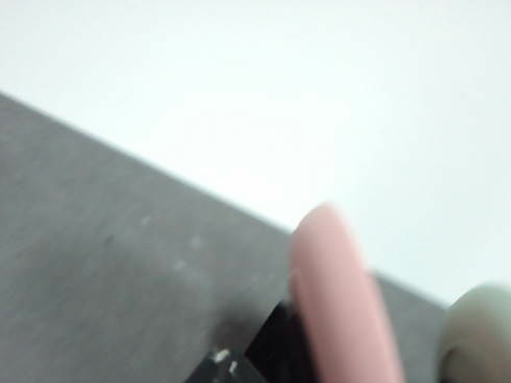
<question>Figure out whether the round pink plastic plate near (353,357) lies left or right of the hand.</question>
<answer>right</answer>
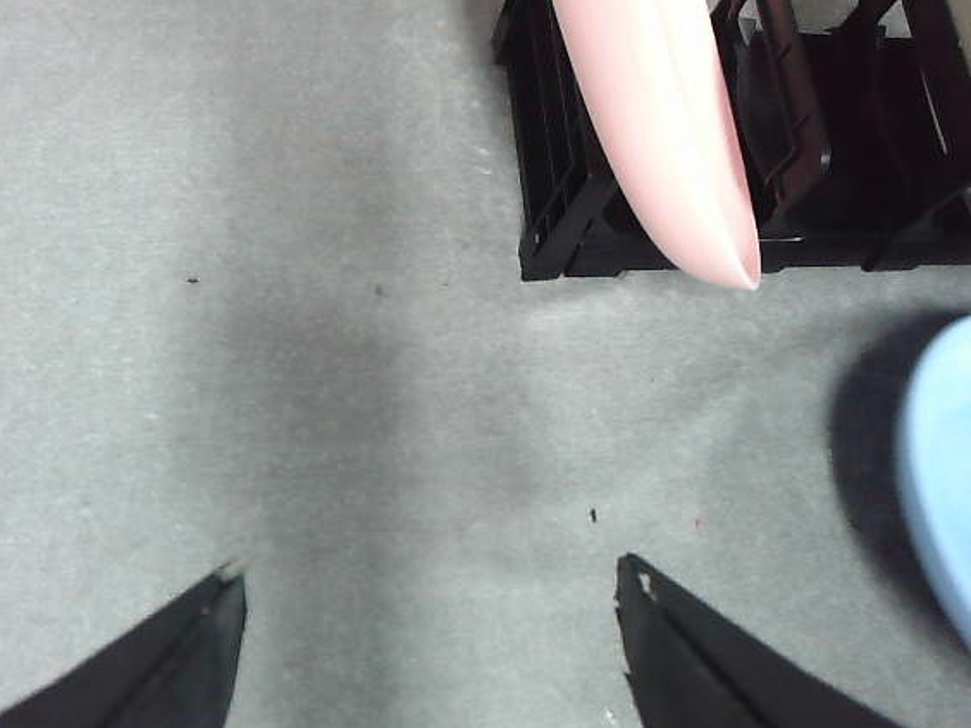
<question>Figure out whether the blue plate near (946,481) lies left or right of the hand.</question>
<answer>right</answer>
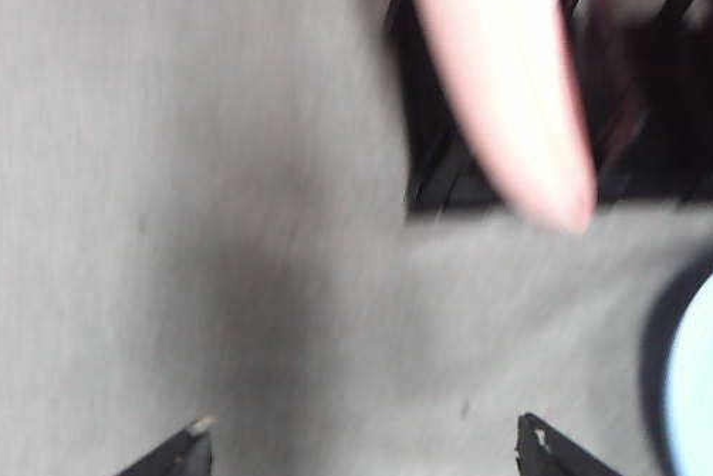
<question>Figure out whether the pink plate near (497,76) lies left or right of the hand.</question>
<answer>right</answer>
